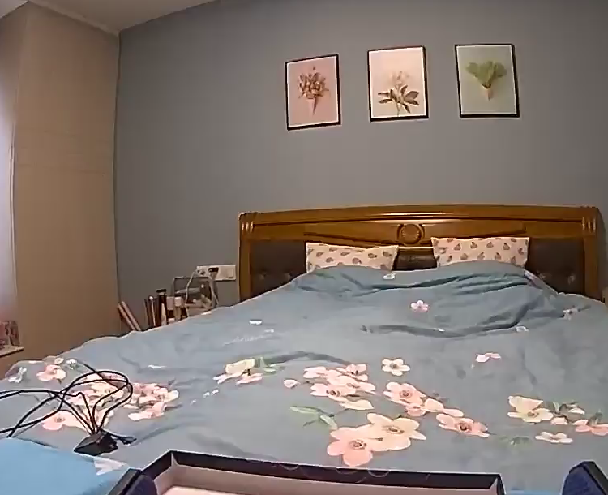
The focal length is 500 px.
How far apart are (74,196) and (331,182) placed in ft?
4.92

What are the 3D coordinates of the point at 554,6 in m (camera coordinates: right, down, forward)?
(1.226, -1.312, 2.141)

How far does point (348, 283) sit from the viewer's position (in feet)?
6.91

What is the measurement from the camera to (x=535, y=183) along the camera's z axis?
221.0 cm

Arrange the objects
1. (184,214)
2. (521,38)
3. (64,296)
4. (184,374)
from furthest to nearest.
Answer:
(184,214) > (64,296) > (521,38) > (184,374)

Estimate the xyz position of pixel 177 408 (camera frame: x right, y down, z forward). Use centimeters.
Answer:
(-22.5, 27.1, 81.3)

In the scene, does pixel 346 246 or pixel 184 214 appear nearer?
pixel 346 246

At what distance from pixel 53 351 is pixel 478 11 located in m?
2.90

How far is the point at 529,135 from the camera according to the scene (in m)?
2.21

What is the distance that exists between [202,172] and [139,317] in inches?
38.78

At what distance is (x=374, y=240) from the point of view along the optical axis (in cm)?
238.1

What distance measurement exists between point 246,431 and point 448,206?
6.201ft

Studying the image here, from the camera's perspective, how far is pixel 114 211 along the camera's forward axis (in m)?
3.06

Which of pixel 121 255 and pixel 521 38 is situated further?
pixel 121 255

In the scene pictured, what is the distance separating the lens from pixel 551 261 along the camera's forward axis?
2.05m

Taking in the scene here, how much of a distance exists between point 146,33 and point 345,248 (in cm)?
201.4

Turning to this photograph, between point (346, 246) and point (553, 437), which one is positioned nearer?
point (553, 437)

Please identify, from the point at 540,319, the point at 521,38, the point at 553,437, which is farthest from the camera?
the point at 521,38

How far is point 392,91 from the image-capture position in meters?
2.45

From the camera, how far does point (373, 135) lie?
2.49 meters

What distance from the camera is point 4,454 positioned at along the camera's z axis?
0.47 metres

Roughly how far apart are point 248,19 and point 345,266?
1.60 m

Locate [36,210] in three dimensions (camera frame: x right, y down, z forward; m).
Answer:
(-1.462, -0.255, 2.457)
